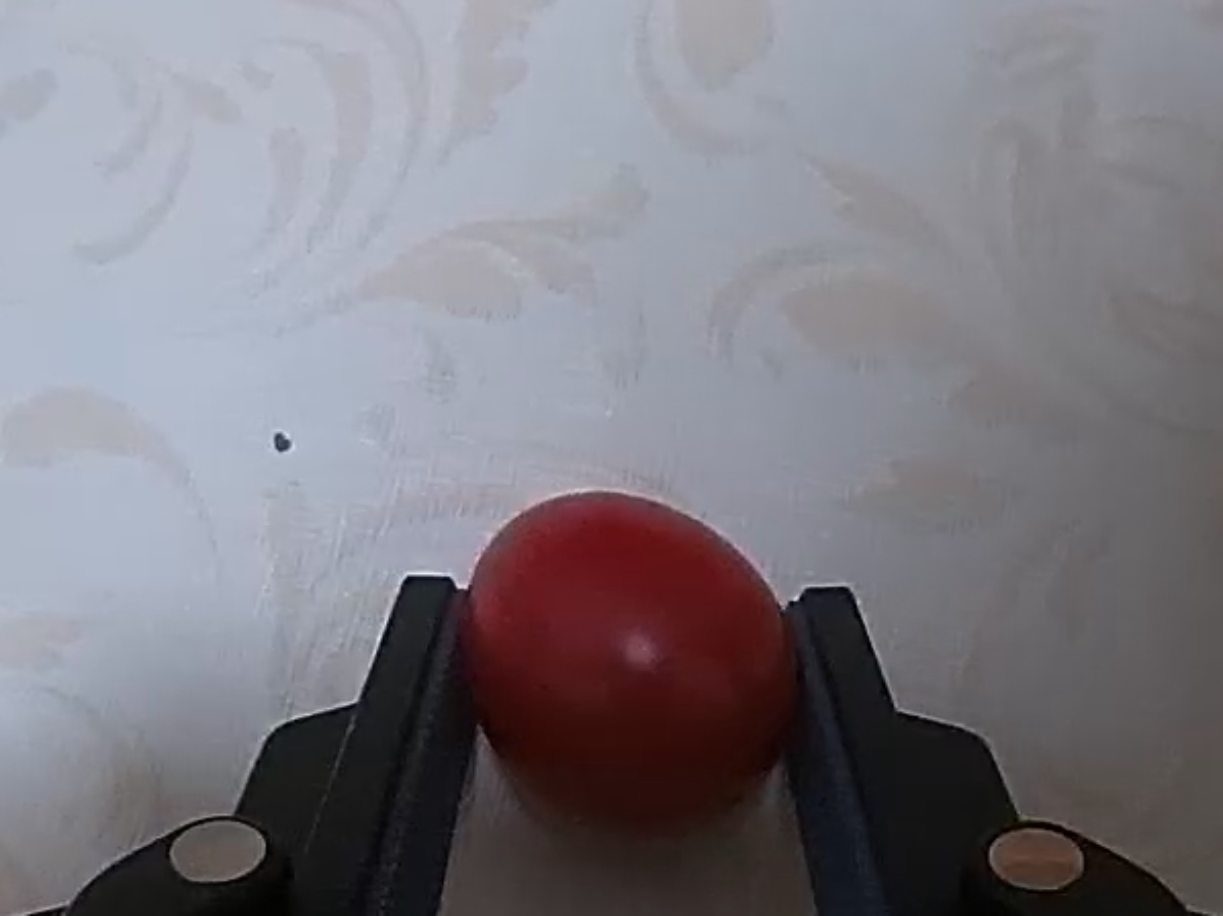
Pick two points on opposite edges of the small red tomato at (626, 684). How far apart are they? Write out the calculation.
Real span: about 2.9 cm
Edges: (603, 828), (657, 501)
Span in the image = sqrt((657 - 603)^2 + (828 - 501)^2) = 331 px
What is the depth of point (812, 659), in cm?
10.1
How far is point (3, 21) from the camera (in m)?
0.150
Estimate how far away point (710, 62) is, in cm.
15.5
